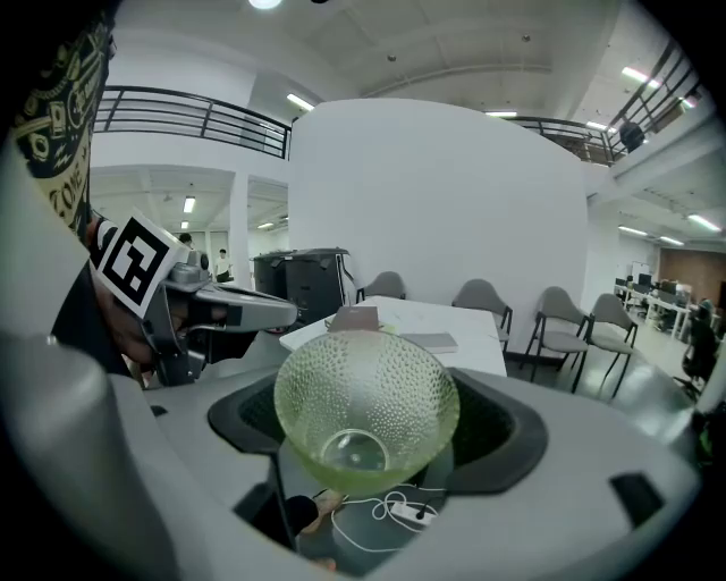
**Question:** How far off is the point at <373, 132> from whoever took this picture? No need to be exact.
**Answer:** 6 feet

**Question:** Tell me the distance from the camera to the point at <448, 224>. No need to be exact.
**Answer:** 5 feet

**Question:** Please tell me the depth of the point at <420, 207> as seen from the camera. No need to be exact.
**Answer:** 5 feet

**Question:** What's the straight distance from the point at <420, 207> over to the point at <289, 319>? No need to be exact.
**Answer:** 6 feet

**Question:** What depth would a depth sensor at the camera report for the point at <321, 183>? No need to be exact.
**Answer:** 7 feet

